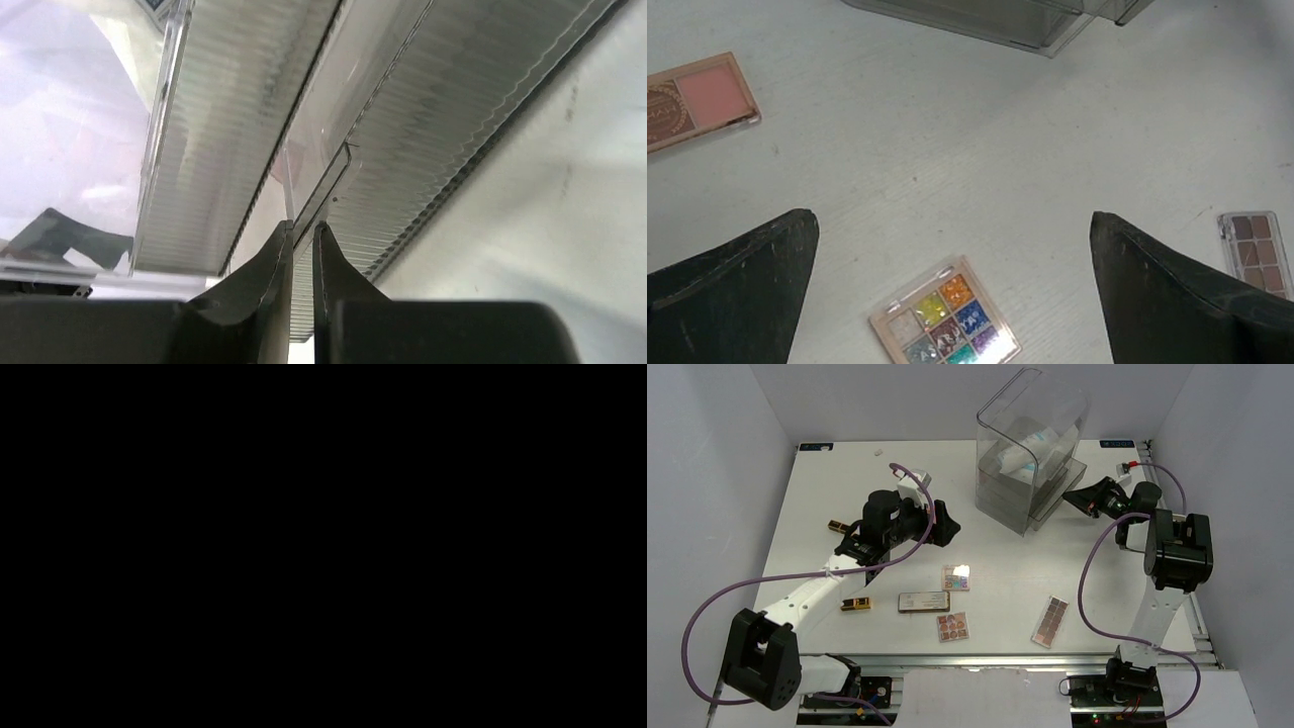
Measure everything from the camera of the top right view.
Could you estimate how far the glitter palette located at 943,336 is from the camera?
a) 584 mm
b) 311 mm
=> b
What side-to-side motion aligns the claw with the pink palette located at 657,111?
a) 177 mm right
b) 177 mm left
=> b
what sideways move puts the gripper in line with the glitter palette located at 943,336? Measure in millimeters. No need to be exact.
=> 11 mm left
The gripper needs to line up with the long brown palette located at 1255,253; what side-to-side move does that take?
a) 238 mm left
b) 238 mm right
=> b
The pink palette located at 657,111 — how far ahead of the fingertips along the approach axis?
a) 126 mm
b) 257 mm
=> a
